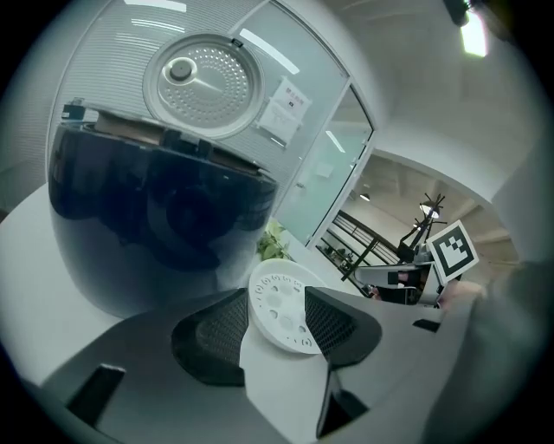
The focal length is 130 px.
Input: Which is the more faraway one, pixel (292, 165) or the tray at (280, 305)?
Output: pixel (292, 165)
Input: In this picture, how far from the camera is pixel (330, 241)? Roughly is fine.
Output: approx. 213 centimetres
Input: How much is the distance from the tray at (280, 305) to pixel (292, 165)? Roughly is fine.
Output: approx. 121 centimetres
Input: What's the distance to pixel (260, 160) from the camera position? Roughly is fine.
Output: approx. 103 centimetres
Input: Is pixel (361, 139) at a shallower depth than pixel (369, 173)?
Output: yes
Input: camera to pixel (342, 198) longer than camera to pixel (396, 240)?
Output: no
